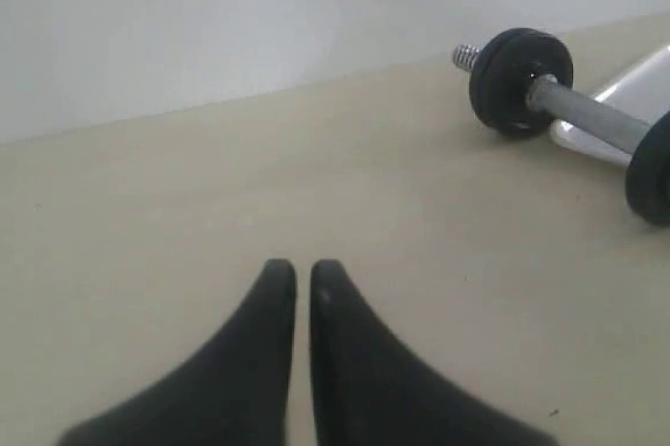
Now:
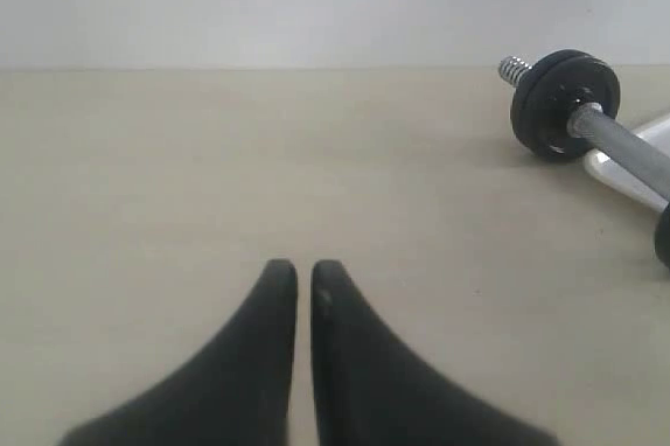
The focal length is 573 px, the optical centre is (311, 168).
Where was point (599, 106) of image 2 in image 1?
[553, 77]
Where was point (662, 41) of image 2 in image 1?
[606, 3]
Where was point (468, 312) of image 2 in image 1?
[458, 299]
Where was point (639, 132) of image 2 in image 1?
[597, 95]
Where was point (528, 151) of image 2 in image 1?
[492, 131]
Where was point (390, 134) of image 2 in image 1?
[359, 139]
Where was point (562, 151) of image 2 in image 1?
[526, 126]
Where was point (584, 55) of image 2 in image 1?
[530, 31]
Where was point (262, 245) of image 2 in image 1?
[247, 271]
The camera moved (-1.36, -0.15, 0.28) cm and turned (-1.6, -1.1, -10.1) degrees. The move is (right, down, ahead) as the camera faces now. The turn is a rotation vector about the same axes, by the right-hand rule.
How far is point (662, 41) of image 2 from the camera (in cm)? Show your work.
Same point in image 1: (606, 3)
Lens distortion: small
Corrected for the turn = (606, 3) rotated by (1.6, 1.1, 10.1) degrees = (649, 40)
Disparity in x = 649 - 662 = -13 px
Pixels from centre = 649 - 311 = 338 px
Depth = (focal length × move right - pixels from centre × move ahead) / disparity = (573 × (-1.36) - 338 × 0.28) / (-13) = (-779.28 - 94.64) / (-13) = -873.92 / (-13) = 67.2 cm
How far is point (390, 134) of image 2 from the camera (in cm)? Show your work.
Same point in image 1: (359, 139)
Lens distortion: small
Corrected for the turn = (359, 139) rotated by (1.6, 1.1, 10.1) degrees = (376, 133)
Disparity in x = 376 - 390 = -14 px
Pixels from centre = 376 - 311 = 65 px
Depth = (focal length × move right - pixels from centre × move ahead) / disparity = (573 × (-1.36) - 65 × 0.28) / (-14) = (-779.28 - 18.2) / (-14) = -797.48 / (-14) = 57.0 cm
